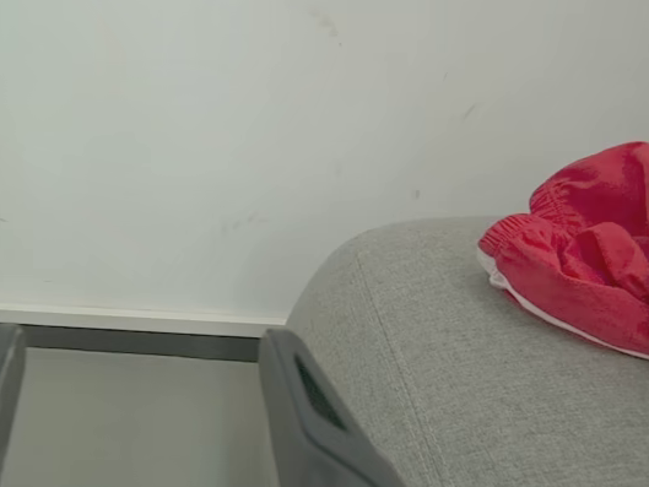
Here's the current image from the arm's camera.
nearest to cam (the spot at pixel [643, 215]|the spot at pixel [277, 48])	The spot at pixel [643, 215].
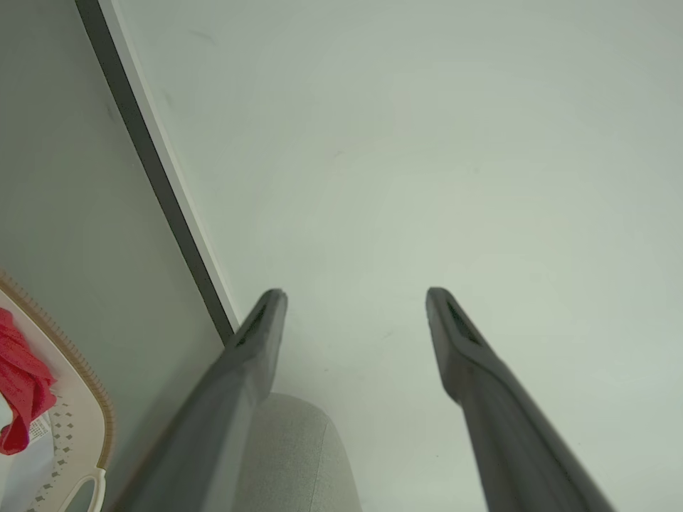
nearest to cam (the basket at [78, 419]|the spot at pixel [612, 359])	The basket at [78, 419].
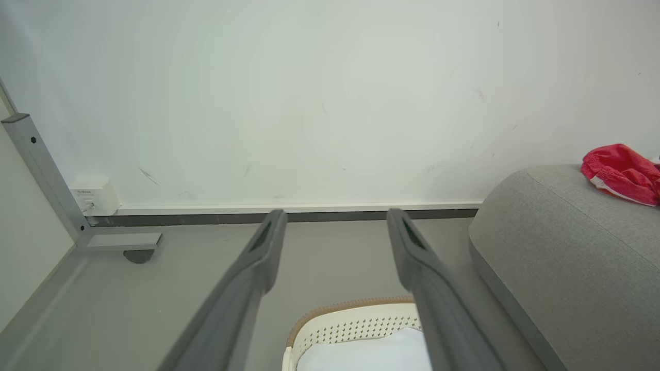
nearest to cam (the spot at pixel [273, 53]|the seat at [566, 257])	The seat at [566, 257].
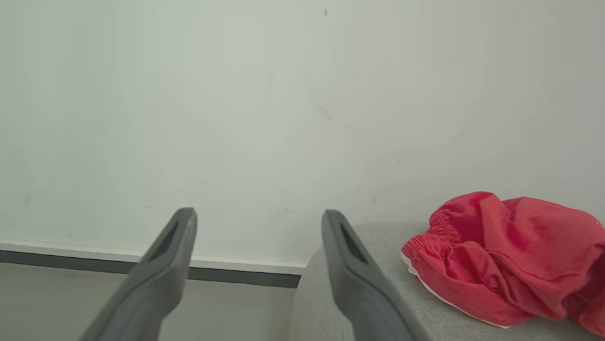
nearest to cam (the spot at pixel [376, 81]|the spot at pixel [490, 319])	The spot at pixel [490, 319].
